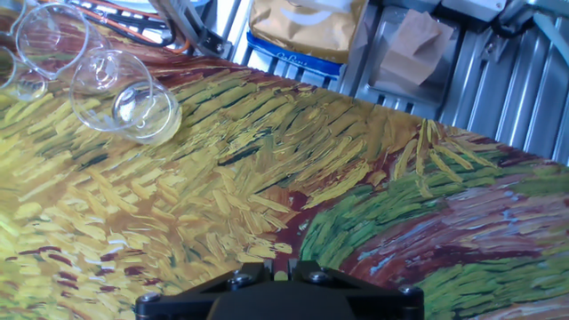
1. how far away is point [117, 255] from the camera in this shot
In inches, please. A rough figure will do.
21
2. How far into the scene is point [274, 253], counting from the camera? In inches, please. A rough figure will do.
21
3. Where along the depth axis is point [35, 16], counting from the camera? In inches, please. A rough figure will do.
21
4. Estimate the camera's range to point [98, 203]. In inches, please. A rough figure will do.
21
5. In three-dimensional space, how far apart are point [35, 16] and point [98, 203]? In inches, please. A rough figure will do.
10
